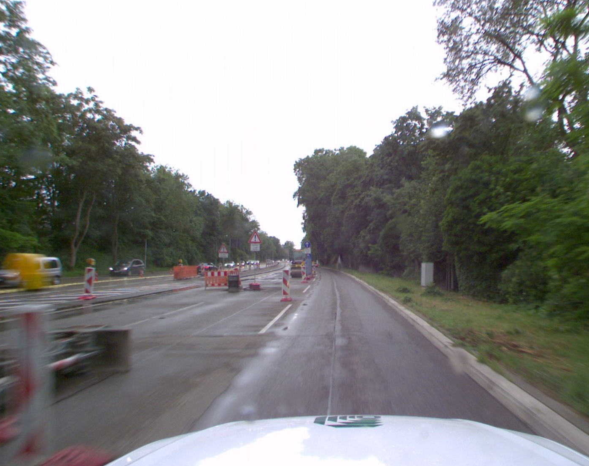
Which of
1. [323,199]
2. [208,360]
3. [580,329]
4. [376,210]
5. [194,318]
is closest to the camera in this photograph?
[208,360]

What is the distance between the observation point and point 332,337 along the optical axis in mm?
8113

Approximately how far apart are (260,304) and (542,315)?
1021cm

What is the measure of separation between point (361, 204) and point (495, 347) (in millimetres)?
42400

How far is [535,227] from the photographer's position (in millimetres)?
7117

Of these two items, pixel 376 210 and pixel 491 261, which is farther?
pixel 376 210

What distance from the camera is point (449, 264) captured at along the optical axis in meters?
20.4

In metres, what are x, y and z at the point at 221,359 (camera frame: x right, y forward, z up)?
(-1.12, 6.57, -2.00)

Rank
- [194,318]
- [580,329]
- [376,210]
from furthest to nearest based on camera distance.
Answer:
[376,210] → [194,318] → [580,329]

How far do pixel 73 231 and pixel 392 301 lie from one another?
127ft

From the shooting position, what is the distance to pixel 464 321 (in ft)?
27.3

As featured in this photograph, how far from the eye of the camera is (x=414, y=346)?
6.95m

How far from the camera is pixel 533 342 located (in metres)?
6.25

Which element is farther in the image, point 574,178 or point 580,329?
point 574,178

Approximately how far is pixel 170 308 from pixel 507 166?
12.1 metres

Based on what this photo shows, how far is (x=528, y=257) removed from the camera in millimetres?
12180

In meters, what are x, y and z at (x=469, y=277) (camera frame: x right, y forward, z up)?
(6.98, 15.45, -1.73)

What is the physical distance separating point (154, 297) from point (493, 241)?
45.5ft

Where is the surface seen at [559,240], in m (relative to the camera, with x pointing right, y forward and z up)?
(5.20, 7.43, -0.14)

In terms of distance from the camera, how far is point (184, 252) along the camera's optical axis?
244 feet

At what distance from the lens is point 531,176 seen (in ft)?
41.8

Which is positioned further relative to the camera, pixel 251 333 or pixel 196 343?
pixel 251 333

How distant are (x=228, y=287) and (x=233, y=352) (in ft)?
48.6
